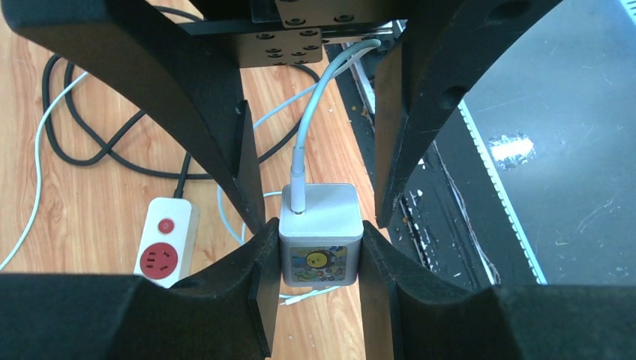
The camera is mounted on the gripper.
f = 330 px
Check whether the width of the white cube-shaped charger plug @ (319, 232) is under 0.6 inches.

no

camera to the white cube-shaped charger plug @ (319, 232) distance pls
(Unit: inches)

~5 inches

